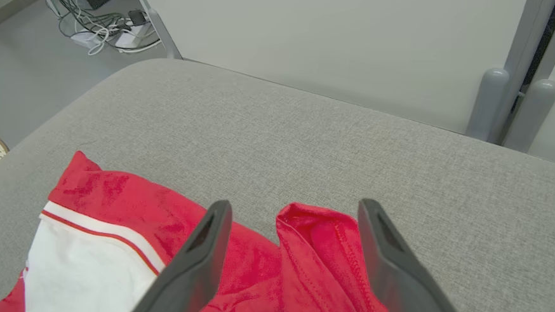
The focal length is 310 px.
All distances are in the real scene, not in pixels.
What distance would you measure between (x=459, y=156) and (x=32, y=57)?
7.097 ft

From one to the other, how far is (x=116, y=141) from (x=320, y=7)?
1.519 feet

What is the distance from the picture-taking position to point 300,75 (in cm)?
81.0

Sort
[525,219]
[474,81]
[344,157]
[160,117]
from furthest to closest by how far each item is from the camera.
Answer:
1. [474,81]
2. [160,117]
3. [344,157]
4. [525,219]

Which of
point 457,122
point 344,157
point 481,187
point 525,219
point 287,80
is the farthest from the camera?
point 287,80

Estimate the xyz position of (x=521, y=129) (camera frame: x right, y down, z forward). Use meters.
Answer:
(0.420, -0.046, 0.520)

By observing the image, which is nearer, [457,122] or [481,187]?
[481,187]

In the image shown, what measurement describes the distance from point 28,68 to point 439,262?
6.864 ft

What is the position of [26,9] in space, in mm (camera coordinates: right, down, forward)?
(-1785, -1041, 2287)

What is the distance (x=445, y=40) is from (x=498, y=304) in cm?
47.2

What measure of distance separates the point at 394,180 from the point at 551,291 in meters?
0.125

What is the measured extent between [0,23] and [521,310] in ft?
10.078

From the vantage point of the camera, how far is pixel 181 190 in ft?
0.993

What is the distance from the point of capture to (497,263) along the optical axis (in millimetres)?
195

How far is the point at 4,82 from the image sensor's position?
64.18 inches

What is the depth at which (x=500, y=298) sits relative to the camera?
0.590ft

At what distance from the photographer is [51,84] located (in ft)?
4.976

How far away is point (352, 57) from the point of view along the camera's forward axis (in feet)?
2.199

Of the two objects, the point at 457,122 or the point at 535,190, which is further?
the point at 457,122

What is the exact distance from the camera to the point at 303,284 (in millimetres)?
169

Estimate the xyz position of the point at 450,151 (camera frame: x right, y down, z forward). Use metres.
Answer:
(0.154, -0.004, 0.273)

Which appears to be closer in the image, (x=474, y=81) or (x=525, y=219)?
(x=525, y=219)

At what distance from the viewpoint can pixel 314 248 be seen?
186mm
